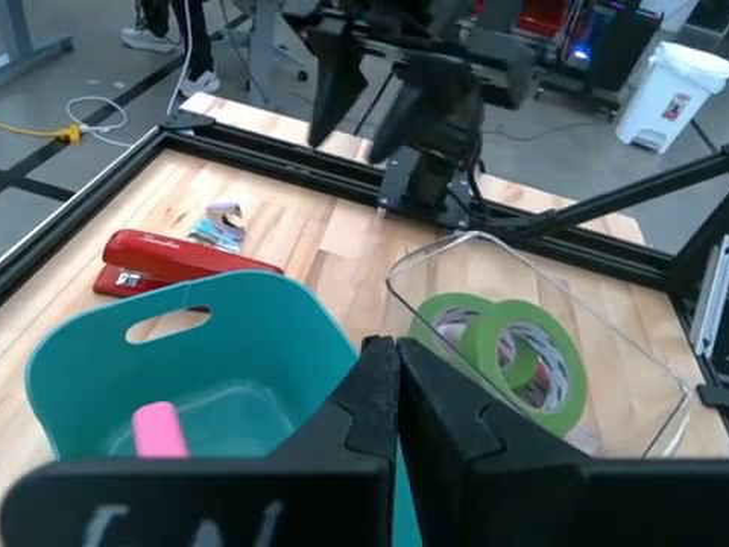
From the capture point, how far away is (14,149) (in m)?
1.94

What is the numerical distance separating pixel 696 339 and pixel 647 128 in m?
3.35

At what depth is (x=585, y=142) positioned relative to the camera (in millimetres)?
3293

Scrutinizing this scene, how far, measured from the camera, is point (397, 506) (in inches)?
12.71

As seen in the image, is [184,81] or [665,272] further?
[184,81]

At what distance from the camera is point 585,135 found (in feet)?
11.03

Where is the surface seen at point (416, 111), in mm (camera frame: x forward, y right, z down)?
(323, 34, -106)

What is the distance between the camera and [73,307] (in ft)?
1.47

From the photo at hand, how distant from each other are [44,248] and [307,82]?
2740 mm

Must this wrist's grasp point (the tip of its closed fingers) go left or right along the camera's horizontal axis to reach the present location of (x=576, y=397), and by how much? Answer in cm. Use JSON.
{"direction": "right", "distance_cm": 17.5}

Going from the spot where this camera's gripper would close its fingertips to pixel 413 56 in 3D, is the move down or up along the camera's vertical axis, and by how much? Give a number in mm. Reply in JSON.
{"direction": "up", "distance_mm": 155}

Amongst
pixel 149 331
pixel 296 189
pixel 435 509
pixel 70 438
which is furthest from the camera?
pixel 296 189

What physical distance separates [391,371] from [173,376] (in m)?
0.34

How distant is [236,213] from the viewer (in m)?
0.59

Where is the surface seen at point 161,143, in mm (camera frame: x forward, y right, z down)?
(661, -276, -176)

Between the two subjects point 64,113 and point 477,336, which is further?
point 64,113

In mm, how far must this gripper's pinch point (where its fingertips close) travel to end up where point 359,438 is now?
47

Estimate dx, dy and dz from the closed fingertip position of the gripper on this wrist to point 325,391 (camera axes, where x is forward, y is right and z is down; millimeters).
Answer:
(256, -37, 68)

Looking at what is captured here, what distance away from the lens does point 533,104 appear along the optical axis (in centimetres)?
358.7

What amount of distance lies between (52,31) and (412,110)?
3366mm

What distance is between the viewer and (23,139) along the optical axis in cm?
201.1

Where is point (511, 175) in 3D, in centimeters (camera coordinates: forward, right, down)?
(271.6, 80.1, -53.7)

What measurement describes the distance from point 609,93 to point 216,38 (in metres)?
2.89

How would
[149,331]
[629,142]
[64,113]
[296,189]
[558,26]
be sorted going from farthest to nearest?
[558,26] > [629,142] > [64,113] > [296,189] > [149,331]

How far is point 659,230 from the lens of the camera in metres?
2.55

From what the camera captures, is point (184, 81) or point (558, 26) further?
point (558, 26)

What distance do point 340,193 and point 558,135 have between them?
3.00 m
